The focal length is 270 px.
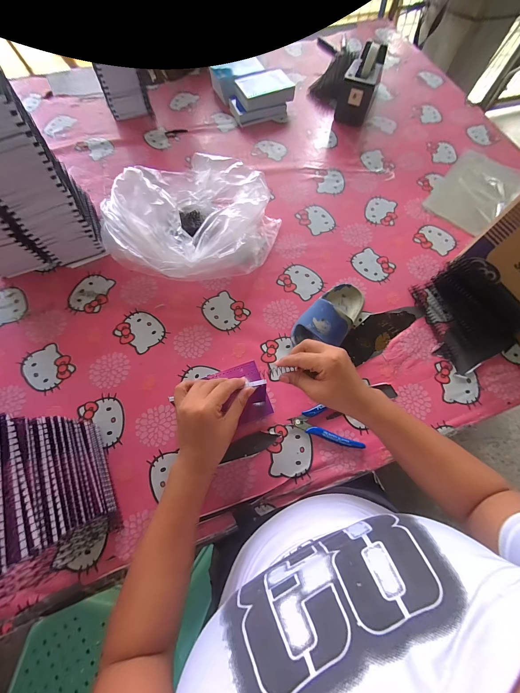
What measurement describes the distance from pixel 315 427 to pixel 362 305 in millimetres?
241

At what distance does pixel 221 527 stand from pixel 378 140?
934 mm

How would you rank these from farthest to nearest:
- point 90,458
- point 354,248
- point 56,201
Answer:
point 354,248, point 56,201, point 90,458

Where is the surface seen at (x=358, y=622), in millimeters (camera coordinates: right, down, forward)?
(60, 169, 165)

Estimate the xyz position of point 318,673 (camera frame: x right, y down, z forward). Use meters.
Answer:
(0.033, 0.183, 0.151)

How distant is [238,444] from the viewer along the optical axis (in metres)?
0.425

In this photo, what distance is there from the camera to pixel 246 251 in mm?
505

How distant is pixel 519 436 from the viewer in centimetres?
128.7

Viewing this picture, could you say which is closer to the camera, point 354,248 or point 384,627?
point 384,627

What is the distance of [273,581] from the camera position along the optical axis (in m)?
0.207

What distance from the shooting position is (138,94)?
665mm

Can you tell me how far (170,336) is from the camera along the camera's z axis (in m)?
0.490

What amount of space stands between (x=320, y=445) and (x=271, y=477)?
0.297ft

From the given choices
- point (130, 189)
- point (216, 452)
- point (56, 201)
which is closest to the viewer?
point (216, 452)

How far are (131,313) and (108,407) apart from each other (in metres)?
0.172

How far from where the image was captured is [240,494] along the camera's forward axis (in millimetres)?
402

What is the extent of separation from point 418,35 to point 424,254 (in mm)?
1864

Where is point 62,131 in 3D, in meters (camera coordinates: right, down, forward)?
(-0.491, -0.534, 0.669)

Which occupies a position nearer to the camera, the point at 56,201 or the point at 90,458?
the point at 90,458

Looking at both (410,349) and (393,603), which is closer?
(393,603)

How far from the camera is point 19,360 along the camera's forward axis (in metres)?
0.462

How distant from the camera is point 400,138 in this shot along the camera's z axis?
0.711 meters

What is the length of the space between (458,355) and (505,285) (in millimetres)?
148
